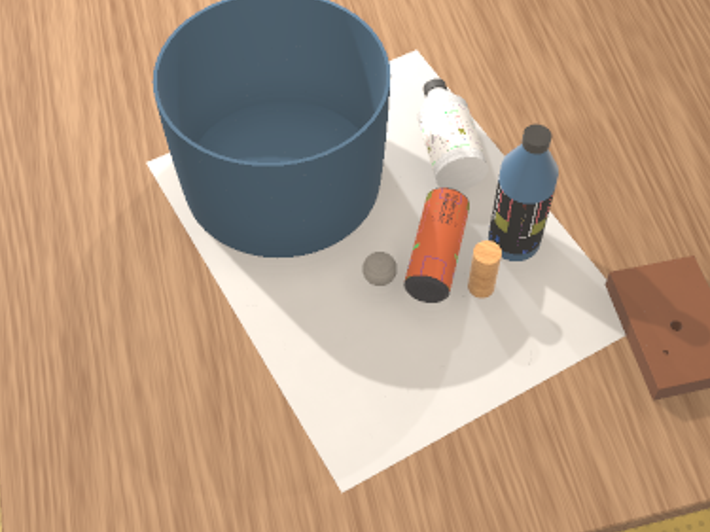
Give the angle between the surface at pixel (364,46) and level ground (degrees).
89°.
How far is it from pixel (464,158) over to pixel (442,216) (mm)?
84 millimetres.
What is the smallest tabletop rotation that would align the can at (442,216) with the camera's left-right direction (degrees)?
76°.
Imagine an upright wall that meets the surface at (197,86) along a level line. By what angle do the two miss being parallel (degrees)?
3°.
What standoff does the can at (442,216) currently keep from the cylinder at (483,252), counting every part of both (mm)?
17 millimetres.
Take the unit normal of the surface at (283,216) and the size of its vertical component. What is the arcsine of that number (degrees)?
2°.
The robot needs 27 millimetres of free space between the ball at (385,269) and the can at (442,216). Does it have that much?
No.
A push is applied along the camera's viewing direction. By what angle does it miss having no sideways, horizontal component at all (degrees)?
33°.
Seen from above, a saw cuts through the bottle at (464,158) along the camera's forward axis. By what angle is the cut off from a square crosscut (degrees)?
79°.
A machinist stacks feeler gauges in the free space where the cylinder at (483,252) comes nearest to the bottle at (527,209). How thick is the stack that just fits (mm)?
33 millimetres.
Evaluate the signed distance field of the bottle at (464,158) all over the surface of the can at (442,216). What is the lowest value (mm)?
23 millimetres.
